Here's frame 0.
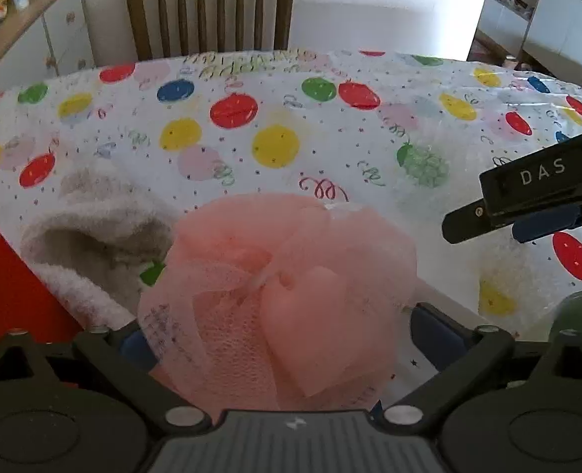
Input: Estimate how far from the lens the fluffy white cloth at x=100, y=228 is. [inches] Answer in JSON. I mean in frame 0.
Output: {"result_in": 7.4}
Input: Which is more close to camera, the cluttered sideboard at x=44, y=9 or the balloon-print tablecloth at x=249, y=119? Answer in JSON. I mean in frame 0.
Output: {"result": "balloon-print tablecloth"}
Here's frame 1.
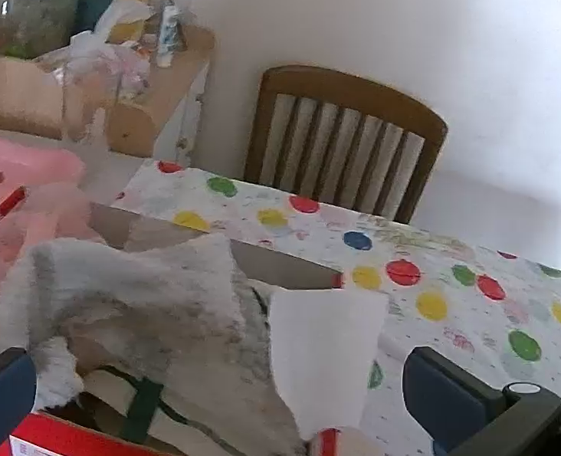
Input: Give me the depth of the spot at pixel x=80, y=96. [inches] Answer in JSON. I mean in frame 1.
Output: {"result_in": 26.3}
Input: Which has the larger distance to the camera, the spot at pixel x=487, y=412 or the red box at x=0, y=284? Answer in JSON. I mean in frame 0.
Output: {"result": "red box at x=0, y=284"}
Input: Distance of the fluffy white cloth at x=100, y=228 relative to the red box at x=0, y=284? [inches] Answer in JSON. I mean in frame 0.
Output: {"result_in": 3.2}
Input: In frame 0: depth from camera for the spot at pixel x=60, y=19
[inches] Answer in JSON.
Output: {"result_in": 23.3}
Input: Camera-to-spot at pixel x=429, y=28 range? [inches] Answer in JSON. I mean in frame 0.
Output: {"result_in": 41.1}
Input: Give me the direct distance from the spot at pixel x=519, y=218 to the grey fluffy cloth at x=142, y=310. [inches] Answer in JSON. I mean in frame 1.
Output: {"result_in": 54.0}
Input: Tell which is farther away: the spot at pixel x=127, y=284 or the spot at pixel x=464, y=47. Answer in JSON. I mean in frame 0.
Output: {"result": "spot at pixel x=464, y=47"}
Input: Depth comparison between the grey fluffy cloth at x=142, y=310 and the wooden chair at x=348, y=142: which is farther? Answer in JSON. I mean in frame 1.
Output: {"result": "wooden chair"}
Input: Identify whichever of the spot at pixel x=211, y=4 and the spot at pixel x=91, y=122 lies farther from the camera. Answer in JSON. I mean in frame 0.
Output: {"result": "spot at pixel x=211, y=4"}
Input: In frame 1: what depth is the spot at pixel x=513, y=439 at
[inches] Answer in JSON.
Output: {"result_in": 3.1}
